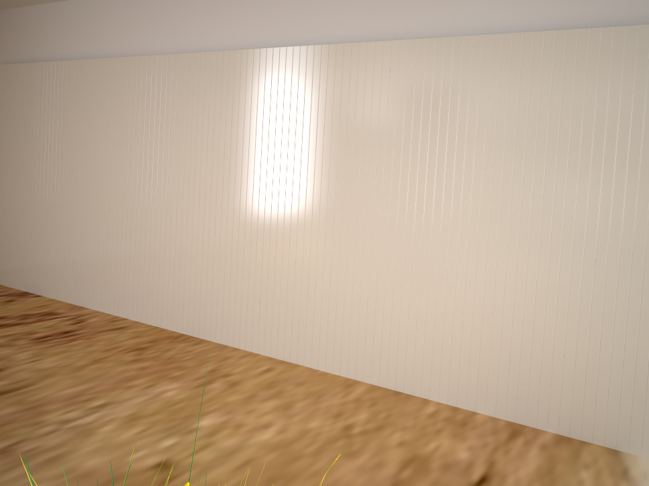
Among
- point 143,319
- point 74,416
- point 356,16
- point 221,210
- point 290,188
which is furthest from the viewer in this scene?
point 143,319

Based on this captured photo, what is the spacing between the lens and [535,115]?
286 cm

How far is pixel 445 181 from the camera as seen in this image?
312 cm

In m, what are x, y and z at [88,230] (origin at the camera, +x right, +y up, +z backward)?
(-1.84, 0.10, -4.67)

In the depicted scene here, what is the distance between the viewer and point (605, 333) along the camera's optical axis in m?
2.80

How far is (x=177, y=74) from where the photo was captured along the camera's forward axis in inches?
160

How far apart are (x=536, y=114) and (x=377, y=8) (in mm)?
1126

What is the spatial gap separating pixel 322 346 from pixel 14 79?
11.9 ft

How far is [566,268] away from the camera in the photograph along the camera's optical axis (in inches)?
112

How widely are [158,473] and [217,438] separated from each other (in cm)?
36

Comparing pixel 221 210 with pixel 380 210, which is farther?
pixel 221 210

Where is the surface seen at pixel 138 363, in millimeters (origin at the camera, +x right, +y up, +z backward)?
(-1099, -710, -3587)

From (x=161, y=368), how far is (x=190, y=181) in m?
1.27

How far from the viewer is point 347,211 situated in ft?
11.3

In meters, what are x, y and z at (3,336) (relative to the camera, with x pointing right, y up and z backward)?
(-2.09, -0.60, -3.95)

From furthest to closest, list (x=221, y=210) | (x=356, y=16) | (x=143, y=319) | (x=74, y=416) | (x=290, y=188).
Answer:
(x=143, y=319)
(x=221, y=210)
(x=290, y=188)
(x=356, y=16)
(x=74, y=416)

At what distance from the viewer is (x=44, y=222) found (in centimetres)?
495

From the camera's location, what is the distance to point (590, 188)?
276 centimetres

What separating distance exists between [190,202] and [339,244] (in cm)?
120

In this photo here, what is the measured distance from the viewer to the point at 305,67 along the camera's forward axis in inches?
138

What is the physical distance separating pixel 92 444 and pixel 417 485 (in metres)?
1.36

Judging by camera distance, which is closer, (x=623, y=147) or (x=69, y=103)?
(x=623, y=147)

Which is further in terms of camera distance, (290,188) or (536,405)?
(290,188)
